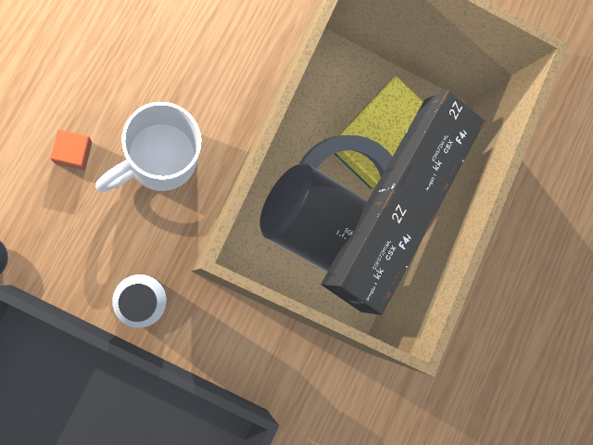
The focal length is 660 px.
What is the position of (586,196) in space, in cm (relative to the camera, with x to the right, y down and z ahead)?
(32.1, -2.9, 74.9)

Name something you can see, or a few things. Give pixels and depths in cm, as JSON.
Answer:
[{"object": "box", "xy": [403, 204], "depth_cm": 54.9}, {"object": "block", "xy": [71, 149], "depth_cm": 61.4}, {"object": "mug", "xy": [157, 148], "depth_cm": 65.5}]

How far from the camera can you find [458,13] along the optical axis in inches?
22.64

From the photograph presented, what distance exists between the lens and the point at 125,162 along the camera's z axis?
585mm

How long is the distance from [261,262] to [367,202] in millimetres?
145

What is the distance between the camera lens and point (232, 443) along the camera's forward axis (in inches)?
25.44

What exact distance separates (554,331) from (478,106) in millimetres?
258

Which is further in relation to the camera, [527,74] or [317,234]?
[527,74]

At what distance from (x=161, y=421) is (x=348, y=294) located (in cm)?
24.2

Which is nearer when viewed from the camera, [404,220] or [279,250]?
[404,220]

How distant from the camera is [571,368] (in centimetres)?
72.7

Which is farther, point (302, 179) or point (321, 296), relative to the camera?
point (321, 296)

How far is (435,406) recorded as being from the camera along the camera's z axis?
0.694m

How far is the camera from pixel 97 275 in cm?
63.7

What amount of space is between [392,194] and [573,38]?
0.369 metres

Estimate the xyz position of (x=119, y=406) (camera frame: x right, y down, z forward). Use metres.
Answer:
(-0.170, 0.177, 0.628)

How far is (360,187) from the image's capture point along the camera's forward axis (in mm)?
695

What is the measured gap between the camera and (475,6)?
1.823 ft
